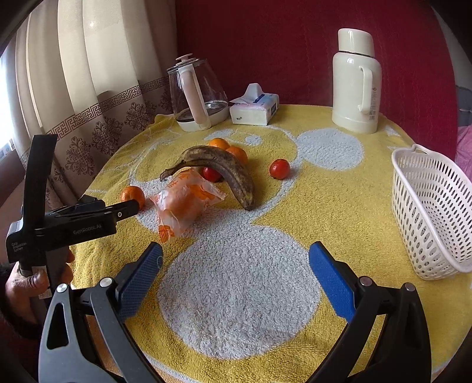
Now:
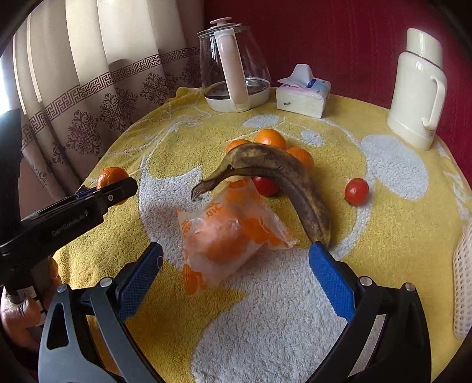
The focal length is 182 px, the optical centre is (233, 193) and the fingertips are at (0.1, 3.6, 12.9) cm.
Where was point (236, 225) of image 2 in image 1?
[185, 188]
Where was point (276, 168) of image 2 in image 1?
[211, 158]
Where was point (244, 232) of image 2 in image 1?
[191, 191]
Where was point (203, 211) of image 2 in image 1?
[167, 186]
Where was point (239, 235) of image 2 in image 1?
[188, 193]
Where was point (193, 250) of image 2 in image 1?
[162, 210]
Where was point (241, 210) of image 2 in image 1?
[188, 181]
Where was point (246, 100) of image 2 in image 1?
[206, 120]
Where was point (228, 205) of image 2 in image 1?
[180, 180]
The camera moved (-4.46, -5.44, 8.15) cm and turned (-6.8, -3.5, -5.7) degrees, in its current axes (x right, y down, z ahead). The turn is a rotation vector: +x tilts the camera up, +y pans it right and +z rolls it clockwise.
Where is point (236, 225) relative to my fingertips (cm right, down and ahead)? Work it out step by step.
Match in image 1: (185, 188)
Lens distortion: small
With the camera's turn undone = (185, 188) rotated by (6.8, 3.5, 5.7) degrees = (198, 162)
Shift in y = 162 − 225 = -63 px
Pixels from centre = 162 − 193 = -31 px
Depth = (focal length × move down − pixels from centre × move ahead) ÷ shift = (182 × (-5.44) − (-31) × 8.15) ÷ (-63) = (-990.08 − (-252.65)) ÷ (-63) = -737.43 ÷ (-63) = 11.7 cm
Right of the camera = (x − centre x) × depth ÷ focal length = (236 − 233) × 11.7 ÷ 182 = 0.2 cm
Down from the camera = (y − centre y) × depth ÷ focal length = (225 − 193) × 11.7 ÷ 182 = 2.1 cm
From the fingertips = (right, down, depth) − fingertips = (0.2, 2.1, 11.7) − (0.1, 3.6, 12.9) = (0.1, -1.5, -1.2) cm
Would closing now pinch that exact spot? maybe
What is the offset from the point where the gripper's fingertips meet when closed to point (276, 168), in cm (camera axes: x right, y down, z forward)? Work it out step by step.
Match in image 1: (211, 158)
Lens distortion: small
With the camera's turn undone = (211, 158) rotated by (6.8, 3.5, 5.7) degrees = (226, 134)
Shift in x = 226 − 276 = -50 px
Pixels from centre = 226 − 233 = -7 px
Depth = (focal length × move right − pixels from centre × move ahead) ÷ shift = (182 × (-4.46) − (-7) × 8.15) ÷ (-50) = (-811.72 − (-57.05)) ÷ (-50) = -754.67 ÷ (-50) = 15.1 cm
Right of the camera = (x − centre x) × depth ÷ focal length = (276 − 233) × 15.1 ÷ 182 = 3.6 cm
Down from the camera = (y − centre y) × depth ÷ focal length = (168 − 193) × 15.1 ÷ 182 = -2.1 cm
From the fingertips = (right, down, depth) − fingertips = (3.6, -2.1, 15.1) − (0.1, 3.6, 12.9) = (3.5, -5.7, 2.2) cm
Would closing now pinch that exact spot? no
